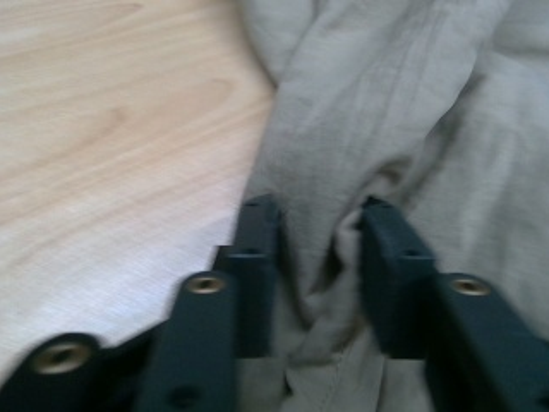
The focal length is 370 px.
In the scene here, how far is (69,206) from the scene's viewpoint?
4.62 inches

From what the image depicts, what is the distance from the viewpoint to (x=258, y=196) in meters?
0.101

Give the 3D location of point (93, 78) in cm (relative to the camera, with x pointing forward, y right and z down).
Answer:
(14.6, -7.1, -5.0)

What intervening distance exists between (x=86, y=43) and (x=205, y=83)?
0.055 m

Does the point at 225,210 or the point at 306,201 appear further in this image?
the point at 225,210

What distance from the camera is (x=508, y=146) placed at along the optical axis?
124 millimetres

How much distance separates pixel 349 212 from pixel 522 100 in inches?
3.75

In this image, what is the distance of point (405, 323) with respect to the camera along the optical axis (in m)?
0.074

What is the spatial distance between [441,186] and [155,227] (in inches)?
3.50

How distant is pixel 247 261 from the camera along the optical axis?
2.89 inches

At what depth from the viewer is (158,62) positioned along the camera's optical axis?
6.03 inches

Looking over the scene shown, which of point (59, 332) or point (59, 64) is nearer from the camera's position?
point (59, 332)

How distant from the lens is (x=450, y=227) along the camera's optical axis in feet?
0.337

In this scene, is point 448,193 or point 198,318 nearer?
point 198,318

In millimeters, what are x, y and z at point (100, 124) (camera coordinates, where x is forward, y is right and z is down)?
(135, -63, -30)

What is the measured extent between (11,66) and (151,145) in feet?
0.233

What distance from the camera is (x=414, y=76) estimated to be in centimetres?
12.3

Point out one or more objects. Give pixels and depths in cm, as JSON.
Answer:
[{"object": "cloth", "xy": [318, 249], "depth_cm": 9.5}]
